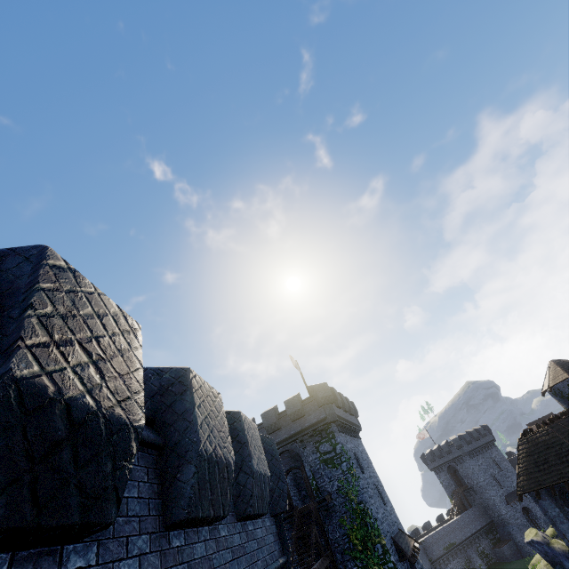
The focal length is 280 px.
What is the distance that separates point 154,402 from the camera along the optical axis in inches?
157

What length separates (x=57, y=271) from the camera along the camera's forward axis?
2.26 meters

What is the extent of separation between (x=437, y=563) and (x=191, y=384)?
205 ft

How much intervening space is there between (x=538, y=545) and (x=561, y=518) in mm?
3541

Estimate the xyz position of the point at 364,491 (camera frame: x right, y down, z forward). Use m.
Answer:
(5.95, 15.46, 21.28)

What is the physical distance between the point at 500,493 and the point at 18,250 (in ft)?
244

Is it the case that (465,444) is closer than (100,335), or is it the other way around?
(100,335)

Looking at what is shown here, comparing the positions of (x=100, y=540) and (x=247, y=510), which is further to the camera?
(x=247, y=510)

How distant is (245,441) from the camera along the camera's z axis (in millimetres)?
5770

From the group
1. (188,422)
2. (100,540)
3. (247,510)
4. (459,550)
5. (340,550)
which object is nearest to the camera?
(100,540)

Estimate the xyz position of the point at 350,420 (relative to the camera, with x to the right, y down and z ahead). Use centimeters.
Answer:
(678, 1389, 2914)

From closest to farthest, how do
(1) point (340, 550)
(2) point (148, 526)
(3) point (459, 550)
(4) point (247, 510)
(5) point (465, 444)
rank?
(2) point (148, 526)
(4) point (247, 510)
(1) point (340, 550)
(3) point (459, 550)
(5) point (465, 444)

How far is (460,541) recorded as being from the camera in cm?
4631

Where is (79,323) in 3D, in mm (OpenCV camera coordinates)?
(-1633, 308, 2268)

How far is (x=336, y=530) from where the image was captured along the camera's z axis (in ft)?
67.0

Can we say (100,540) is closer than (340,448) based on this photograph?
Yes

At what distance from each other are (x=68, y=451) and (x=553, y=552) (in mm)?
35868

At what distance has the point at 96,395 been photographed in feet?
7.00

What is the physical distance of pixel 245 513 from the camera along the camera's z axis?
5.05 meters

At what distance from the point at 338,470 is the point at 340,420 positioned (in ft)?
13.0

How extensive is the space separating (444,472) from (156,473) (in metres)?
74.4

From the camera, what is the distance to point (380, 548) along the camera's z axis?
19.0m

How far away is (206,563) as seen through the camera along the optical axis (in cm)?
362
